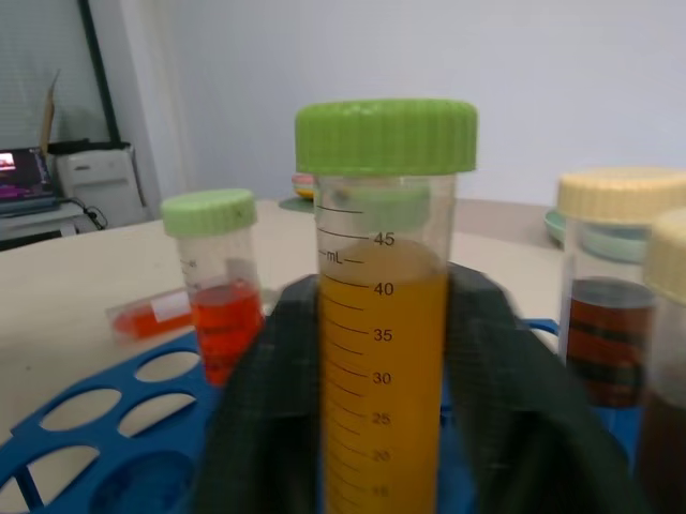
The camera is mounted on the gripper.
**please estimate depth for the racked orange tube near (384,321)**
Approximately 0.078 m.

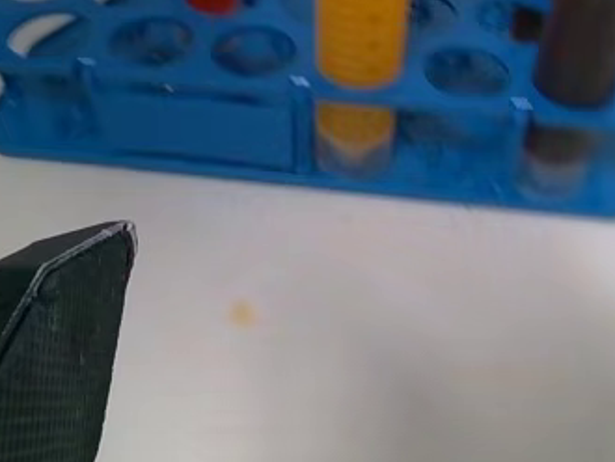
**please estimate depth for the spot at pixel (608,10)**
Approximately 0.204 m.

